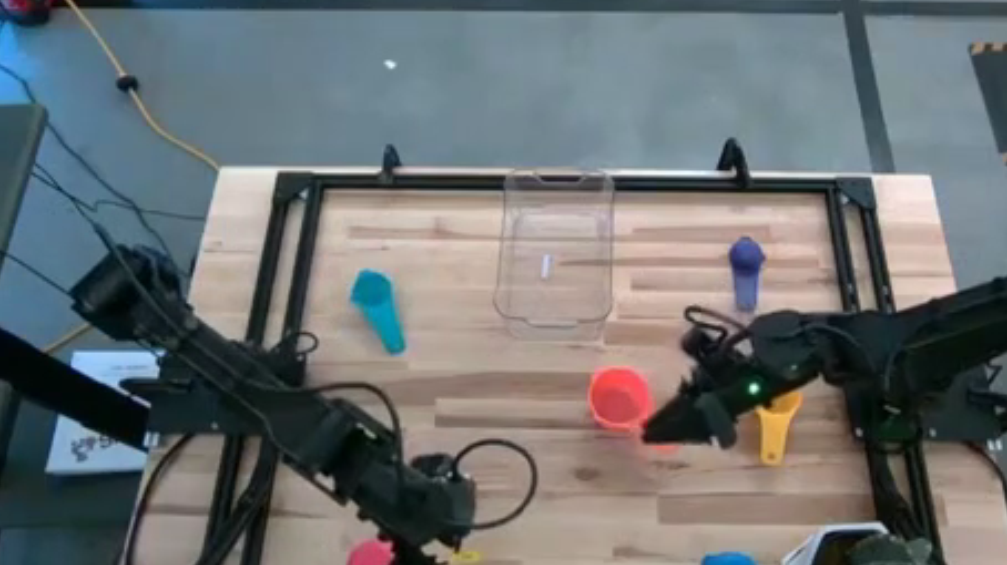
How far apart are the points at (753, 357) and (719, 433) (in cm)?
11.4
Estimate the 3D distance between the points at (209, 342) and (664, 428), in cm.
47.1
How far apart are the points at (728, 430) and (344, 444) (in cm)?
37.8
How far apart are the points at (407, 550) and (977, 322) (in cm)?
63.2
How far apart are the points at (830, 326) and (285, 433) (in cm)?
57.1
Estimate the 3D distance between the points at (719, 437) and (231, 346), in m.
0.481
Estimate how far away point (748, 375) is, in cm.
77.8
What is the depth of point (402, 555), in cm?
74.4
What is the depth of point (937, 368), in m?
0.874
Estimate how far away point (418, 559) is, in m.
0.740
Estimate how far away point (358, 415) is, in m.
0.679
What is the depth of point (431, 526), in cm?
66.5
